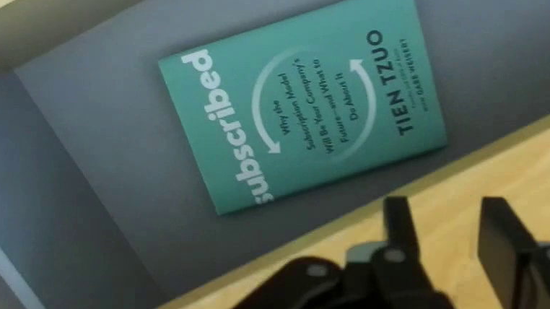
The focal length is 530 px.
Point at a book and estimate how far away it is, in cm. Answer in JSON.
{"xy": [303, 99], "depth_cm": 45.2}
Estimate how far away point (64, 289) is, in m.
0.383
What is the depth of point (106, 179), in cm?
47.7
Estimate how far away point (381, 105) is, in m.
0.457
